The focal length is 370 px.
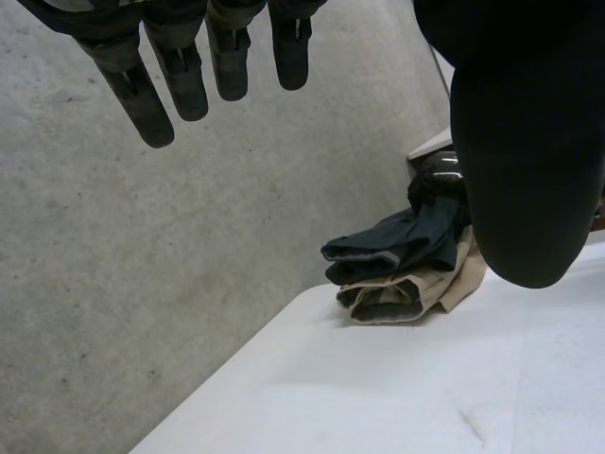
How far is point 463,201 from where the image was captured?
0.60 metres

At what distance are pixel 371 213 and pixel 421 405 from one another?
0.99 m

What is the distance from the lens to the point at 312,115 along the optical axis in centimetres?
120.8

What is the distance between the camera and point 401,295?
0.59 m

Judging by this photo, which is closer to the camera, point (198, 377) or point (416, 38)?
point (198, 377)

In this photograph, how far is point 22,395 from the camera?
0.50m

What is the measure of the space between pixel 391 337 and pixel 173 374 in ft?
1.30

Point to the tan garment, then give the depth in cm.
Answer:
(421, 296), 52.5 cm

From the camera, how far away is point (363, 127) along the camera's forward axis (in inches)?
57.70

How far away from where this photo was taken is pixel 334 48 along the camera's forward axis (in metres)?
1.44

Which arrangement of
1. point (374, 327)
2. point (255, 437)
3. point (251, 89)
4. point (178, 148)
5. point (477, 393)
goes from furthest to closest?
point (251, 89)
point (178, 148)
point (374, 327)
point (255, 437)
point (477, 393)

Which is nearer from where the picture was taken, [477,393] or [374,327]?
[477,393]

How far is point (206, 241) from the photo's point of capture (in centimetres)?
78.8

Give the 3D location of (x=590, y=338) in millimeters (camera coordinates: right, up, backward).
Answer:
(298, -112, -382)

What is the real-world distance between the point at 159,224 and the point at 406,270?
465 mm

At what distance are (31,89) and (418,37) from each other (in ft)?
7.57

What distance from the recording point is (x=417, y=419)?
14.95 inches

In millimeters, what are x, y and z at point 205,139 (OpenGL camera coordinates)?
(-225, 209, -852)
